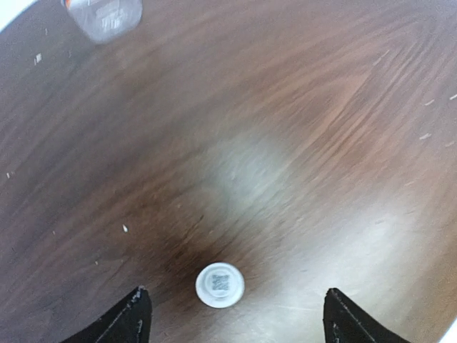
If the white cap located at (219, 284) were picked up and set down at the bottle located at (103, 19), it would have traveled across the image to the left.
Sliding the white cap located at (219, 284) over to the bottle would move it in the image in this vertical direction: up.
